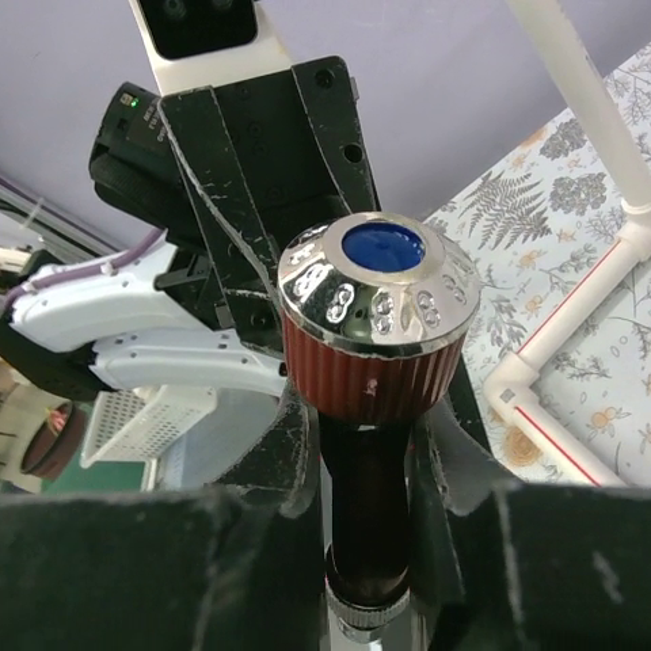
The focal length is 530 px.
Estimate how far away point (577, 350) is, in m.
0.45
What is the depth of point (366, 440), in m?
0.10
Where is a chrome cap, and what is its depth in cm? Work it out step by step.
Location: (375, 284)
Endpoints: (278, 269), (479, 298)
Size in pixels = sqrt((479 - 278)^2 + (298 - 269)^2) = 203 px
Real size ≈ 3.8 cm
Depth = focal length * real size / size in pixels = 530 * 3.8 / 203 = 9.9 cm
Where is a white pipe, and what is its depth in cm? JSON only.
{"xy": [574, 73], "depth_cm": 32.7}
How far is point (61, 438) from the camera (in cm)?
114.4
